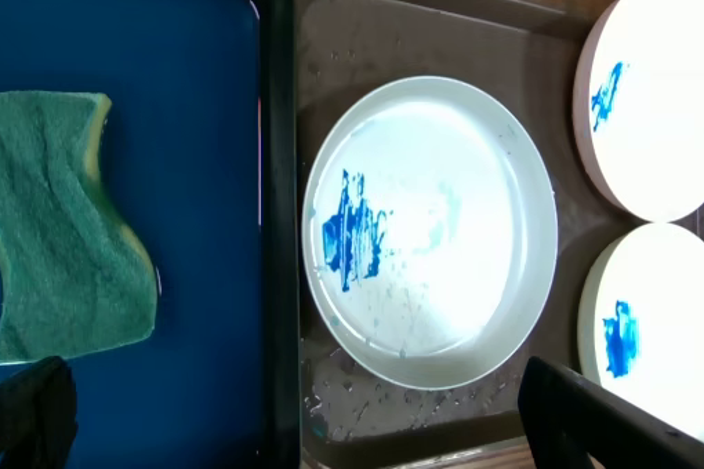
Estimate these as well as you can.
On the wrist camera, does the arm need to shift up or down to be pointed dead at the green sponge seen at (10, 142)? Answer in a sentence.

Go up.

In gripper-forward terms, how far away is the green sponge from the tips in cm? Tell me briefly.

Approx. 10.5 cm.

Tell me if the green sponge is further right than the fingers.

no

